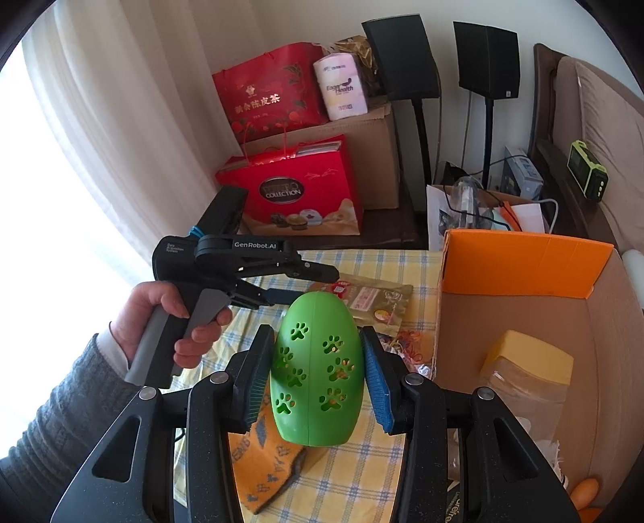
Could you estimate how far the spot at [281, 295] is from the camera?
a) 626 mm
b) 1348 mm
c) 290 mm
c) 290 mm

How far is the yellow checked tablecloth seen at [362, 455] from where the picture was taken?
a) 182 mm
b) 85 mm
c) 393 mm
a) 182 mm

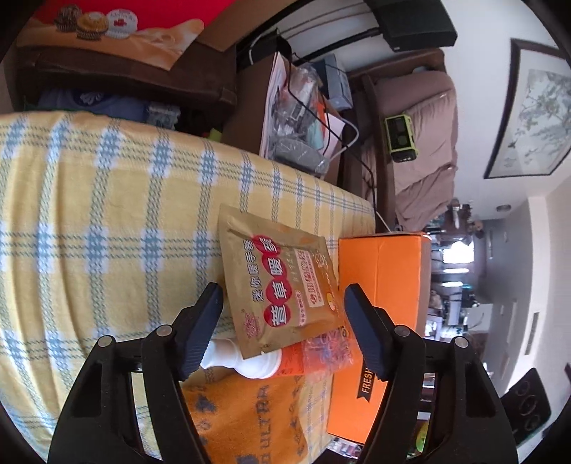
Could you estimate how far the brown hand-warmer pouch seen at [282, 282] is from the camera?
a) 31 mm
b) 297 mm
c) 66 mm
d) 140 mm
d) 140 mm

How far is the box seen at [382, 282] from where the picture was taken?
a) 203 mm
b) 331 mm
a) 203 mm

